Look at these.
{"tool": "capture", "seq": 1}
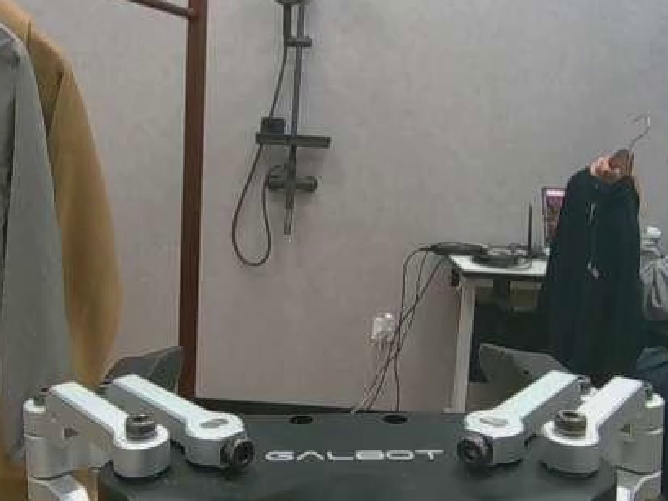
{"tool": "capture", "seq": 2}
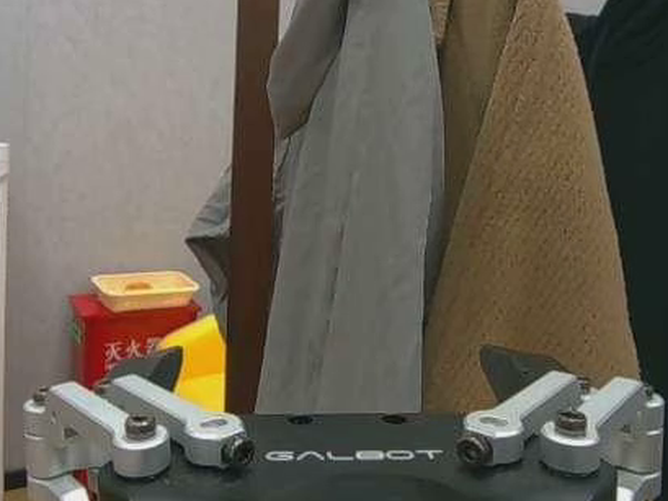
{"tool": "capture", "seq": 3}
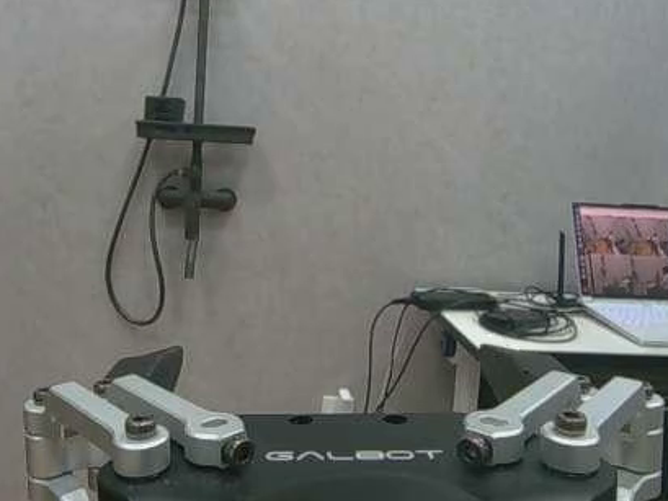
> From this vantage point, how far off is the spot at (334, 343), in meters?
Approx. 1.74 m
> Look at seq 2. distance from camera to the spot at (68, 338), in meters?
Approx. 2.01 m
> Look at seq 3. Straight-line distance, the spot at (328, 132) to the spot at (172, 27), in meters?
Approx. 0.48 m
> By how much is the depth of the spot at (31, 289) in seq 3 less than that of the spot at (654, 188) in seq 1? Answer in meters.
0.90 m
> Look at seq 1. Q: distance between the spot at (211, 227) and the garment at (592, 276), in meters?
Approx. 1.47 m
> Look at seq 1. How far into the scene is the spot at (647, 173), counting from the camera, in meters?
Approx. 2.49 m
